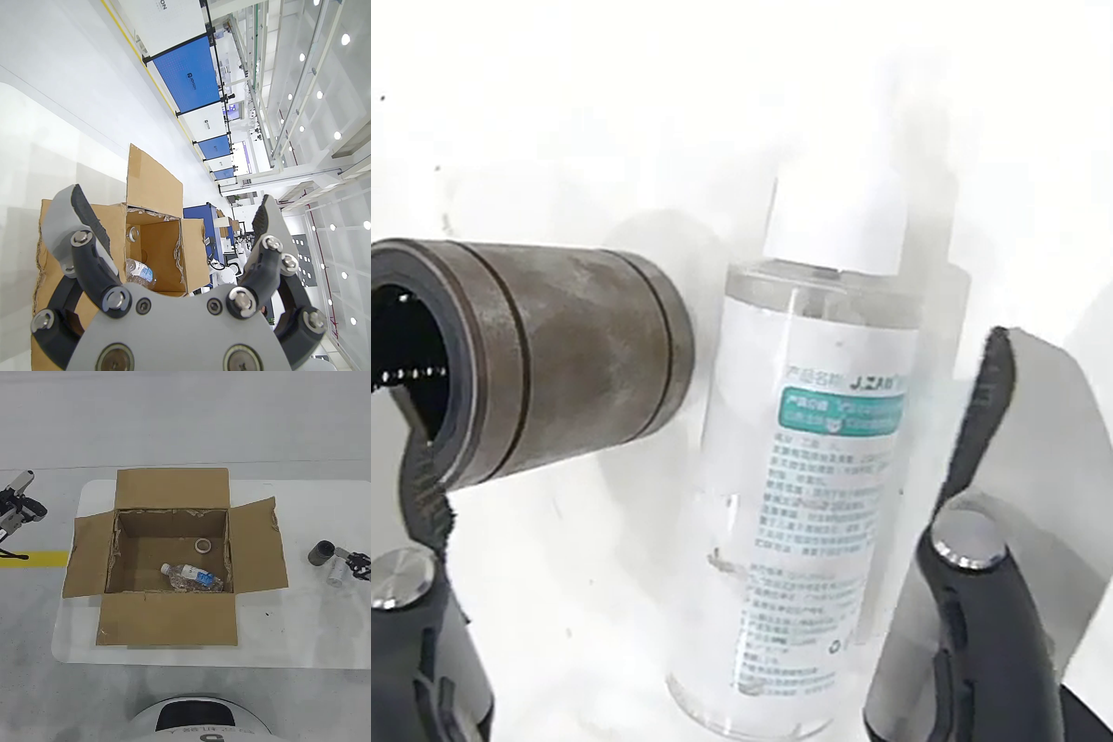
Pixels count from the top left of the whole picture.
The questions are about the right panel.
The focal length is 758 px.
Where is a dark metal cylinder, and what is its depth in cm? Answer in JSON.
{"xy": [548, 356], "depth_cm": 14.7}
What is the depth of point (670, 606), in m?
0.204
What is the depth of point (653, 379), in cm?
17.8
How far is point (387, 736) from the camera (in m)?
0.068
